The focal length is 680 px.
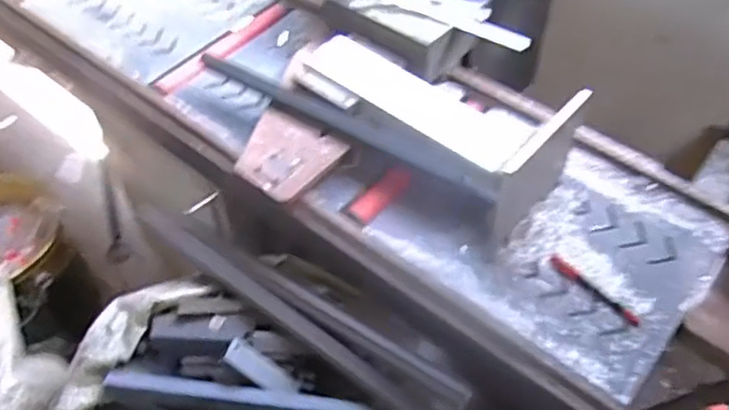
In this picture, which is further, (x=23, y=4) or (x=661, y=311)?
(x=23, y=4)

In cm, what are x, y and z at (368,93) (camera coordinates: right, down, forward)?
(0.7, -17.5, 107.2)

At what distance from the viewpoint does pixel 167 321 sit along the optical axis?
0.968m

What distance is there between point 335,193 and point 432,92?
0.245m

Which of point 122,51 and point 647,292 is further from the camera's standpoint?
point 122,51

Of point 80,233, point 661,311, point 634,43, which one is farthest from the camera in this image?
point 80,233

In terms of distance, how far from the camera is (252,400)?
879mm

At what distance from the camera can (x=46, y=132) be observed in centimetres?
213.0

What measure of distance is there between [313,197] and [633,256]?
0.459 metres

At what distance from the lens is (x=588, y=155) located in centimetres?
105.0

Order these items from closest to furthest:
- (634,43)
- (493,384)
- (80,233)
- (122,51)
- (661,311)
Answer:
(661,311), (122,51), (493,384), (634,43), (80,233)

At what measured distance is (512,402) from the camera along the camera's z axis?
1.372 m

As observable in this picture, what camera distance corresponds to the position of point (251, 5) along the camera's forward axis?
131.9 centimetres

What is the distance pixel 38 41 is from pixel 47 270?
47.7 cm

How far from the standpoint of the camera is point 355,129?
1043mm

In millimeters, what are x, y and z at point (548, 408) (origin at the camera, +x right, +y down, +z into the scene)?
(361, 400, 1352)

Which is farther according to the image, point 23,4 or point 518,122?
point 23,4

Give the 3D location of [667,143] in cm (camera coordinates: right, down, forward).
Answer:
(70.6, -14.4, 159.3)

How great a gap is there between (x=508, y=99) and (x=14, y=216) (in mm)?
1044

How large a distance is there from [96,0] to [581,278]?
3.413 ft

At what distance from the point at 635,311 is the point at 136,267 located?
1.304 meters

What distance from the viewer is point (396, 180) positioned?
1.045 metres

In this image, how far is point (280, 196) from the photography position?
3.167ft
